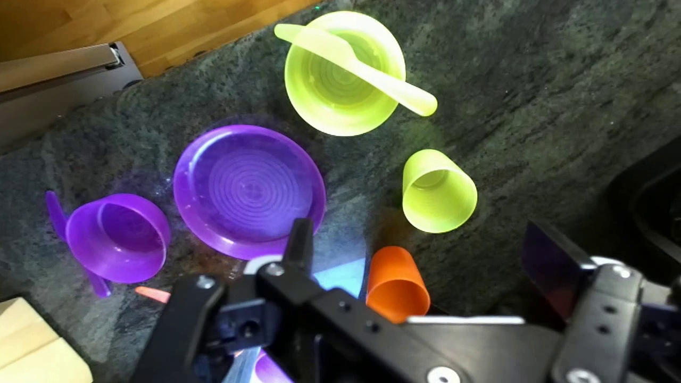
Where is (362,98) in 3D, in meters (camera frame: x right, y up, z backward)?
(0.021, 0.107, -0.440)

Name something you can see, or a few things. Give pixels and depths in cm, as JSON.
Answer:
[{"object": "purple plate", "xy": [255, 186], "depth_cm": 48.9}, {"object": "green cup", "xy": [439, 193], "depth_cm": 47.2}]

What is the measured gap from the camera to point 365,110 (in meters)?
0.438

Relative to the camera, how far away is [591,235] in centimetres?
51.7

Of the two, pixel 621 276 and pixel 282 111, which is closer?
pixel 621 276

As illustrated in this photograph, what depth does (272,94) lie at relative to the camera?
0.442m

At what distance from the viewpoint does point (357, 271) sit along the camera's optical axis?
1.805ft

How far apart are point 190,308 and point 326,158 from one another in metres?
0.386

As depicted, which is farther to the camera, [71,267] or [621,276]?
[71,267]

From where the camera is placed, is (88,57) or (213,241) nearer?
(213,241)

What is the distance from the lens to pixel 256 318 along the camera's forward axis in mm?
114

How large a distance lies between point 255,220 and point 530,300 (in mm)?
400

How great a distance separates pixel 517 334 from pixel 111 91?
135.2 cm

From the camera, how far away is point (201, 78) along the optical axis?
1.430 ft

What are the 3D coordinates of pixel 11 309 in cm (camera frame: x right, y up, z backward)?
(-47.2, -16.6, -55.7)

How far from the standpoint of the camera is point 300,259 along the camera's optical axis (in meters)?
0.126

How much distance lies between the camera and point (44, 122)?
928 millimetres

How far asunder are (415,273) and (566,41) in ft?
0.992
